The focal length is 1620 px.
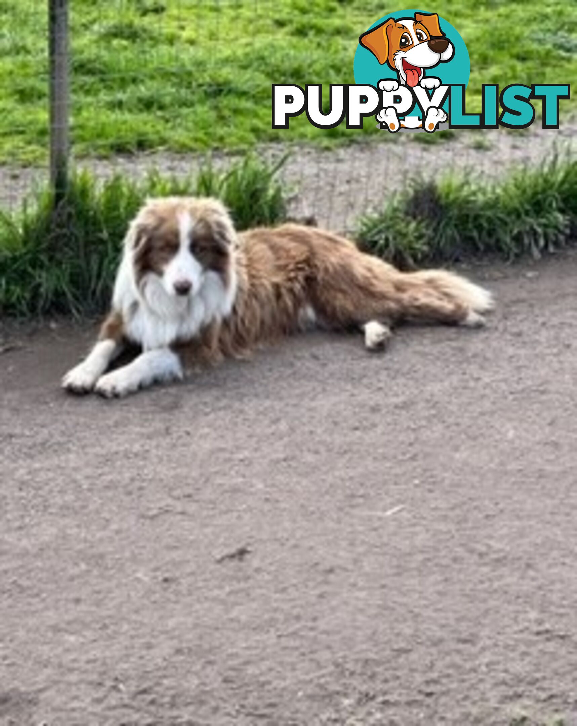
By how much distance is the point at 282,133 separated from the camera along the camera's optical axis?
9.48m

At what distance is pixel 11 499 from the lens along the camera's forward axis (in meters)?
5.67

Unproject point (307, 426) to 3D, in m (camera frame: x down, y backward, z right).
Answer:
(0.25, -6.30, 0.07)

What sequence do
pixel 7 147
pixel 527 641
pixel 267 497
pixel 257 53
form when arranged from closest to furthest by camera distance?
pixel 527 641 < pixel 267 497 < pixel 7 147 < pixel 257 53

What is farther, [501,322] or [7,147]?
[7,147]

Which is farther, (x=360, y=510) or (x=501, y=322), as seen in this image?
(x=501, y=322)

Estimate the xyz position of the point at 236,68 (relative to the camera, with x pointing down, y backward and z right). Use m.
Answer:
(-1.88, -10.36, -0.34)

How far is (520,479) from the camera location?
19.2ft

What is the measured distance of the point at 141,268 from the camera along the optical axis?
22.5 feet

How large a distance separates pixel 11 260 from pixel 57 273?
22 centimetres

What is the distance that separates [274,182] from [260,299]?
1.12 meters

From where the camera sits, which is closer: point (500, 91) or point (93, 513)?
point (93, 513)

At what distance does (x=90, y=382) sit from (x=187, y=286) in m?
0.56

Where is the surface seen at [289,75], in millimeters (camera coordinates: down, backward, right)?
(-1850, -10414, 6)

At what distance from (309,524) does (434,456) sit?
0.74 m

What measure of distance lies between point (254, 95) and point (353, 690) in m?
6.05

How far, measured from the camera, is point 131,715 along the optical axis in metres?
4.41

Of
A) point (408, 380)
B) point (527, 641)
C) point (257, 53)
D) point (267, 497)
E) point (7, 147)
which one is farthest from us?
point (257, 53)

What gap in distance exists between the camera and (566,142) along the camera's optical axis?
9.46m

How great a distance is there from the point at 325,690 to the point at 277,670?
0.56ft

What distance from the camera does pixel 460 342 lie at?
720cm

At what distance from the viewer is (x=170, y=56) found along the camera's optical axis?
34.0 feet

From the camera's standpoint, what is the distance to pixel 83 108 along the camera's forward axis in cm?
943
